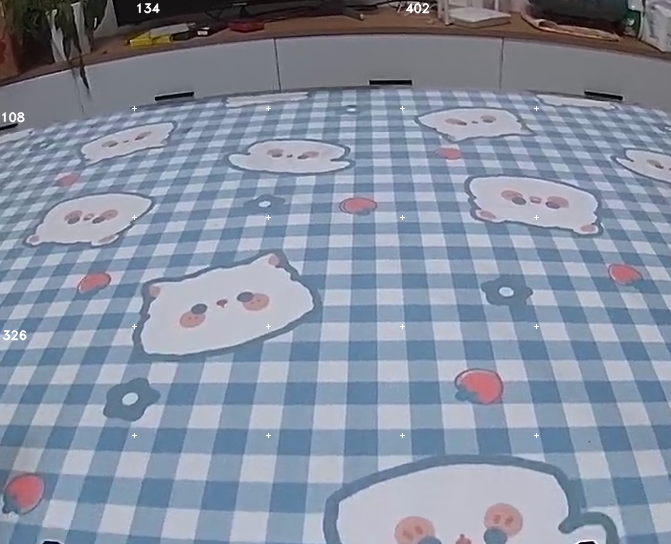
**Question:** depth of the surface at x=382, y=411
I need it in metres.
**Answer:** ~0.268 metres.

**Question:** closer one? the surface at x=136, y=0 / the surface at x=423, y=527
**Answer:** The surface at x=423, y=527.

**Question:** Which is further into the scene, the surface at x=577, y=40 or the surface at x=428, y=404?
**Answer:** The surface at x=577, y=40.

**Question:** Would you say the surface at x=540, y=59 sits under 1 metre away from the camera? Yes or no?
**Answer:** No.

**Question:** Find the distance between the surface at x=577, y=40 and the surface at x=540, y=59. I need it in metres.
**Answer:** ~0.117 metres.

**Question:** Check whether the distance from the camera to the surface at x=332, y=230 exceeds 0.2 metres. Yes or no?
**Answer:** Yes.

